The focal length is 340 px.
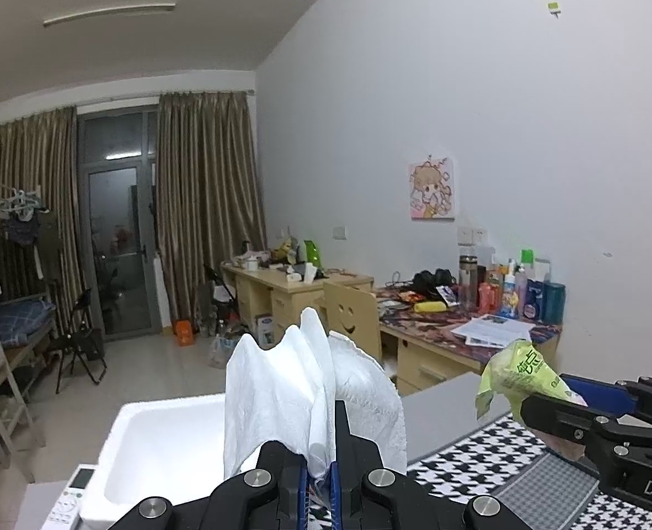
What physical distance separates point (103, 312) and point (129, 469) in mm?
3798

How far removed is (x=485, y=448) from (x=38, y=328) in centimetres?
335.1

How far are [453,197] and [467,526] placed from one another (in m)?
1.62

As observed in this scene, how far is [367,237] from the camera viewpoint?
2158 millimetres

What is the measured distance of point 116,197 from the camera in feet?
10.61

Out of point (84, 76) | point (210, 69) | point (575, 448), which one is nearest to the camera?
point (575, 448)

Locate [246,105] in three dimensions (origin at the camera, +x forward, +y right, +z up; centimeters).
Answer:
(370.4, -92.4, 195.7)

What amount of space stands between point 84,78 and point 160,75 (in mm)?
910

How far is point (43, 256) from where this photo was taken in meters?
2.40

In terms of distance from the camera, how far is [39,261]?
7.666ft

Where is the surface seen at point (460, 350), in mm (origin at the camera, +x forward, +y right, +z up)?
(848, 366, -221)

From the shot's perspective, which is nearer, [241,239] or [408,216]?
[408,216]

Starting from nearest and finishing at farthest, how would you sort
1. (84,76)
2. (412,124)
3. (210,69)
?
(412,124) → (84,76) → (210,69)

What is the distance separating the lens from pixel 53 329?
262.8cm

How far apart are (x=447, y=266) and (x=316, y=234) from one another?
1366 millimetres

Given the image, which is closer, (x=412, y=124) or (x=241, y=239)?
(x=412, y=124)

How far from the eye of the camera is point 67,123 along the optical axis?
2685 millimetres

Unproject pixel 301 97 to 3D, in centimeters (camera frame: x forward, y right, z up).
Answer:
(277.3, -20.4, 150.9)

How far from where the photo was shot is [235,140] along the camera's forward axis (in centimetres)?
367.4

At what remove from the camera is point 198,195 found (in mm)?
3507

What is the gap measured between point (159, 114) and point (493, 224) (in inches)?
138.03

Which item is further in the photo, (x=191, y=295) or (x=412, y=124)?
(x=191, y=295)

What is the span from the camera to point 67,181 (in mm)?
2776
